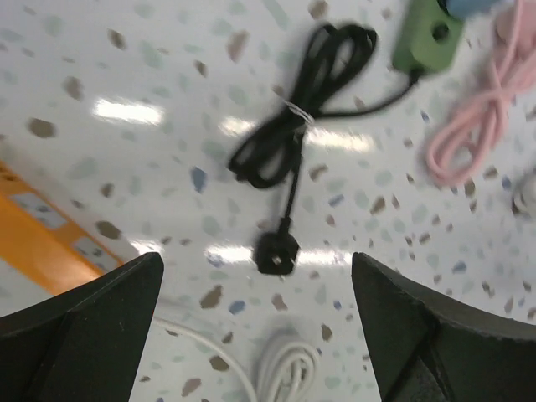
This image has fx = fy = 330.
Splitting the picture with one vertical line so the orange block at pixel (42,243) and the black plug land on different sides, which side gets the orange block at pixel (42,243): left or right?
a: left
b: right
a

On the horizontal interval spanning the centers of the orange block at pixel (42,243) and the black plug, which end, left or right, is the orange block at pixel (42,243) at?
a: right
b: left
b

